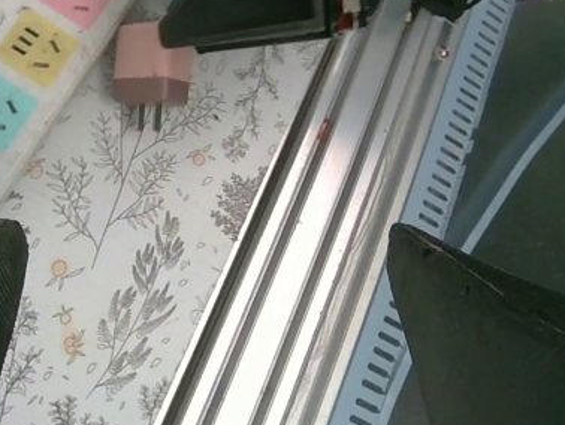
<question>If we cropped this photo down to only its right half, would the pink plug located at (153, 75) still be in it?
1: no
2: yes</question>
<answer>1</answer>
<question>Which direction, right or left, must x grow across the image so that the power strip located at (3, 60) gets a larger x than the pink plug?
1: right
2: left</question>
<answer>2</answer>
<question>Which side of centre, right or left, is the only one the power strip is present in?
1: right
2: left</question>
<answer>2</answer>
